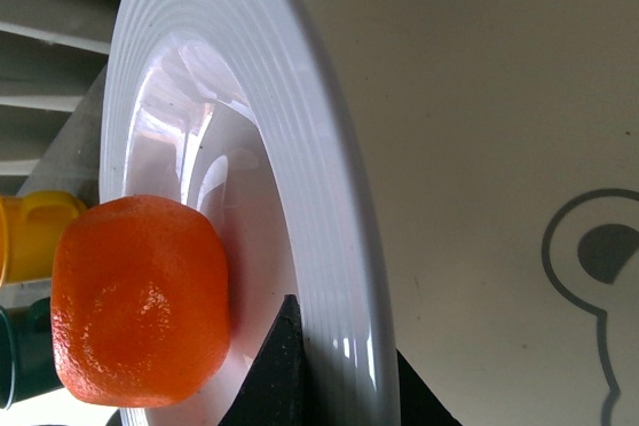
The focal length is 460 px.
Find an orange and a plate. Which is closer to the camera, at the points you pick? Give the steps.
Orange: pixel (140, 304), depth ≈ 13.5 cm
Plate: pixel (226, 119), depth ≈ 15.8 cm
Depths: 13.5 < 15.8
Closer: orange
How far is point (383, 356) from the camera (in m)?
0.06
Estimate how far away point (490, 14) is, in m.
0.15
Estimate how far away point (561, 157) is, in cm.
13.3
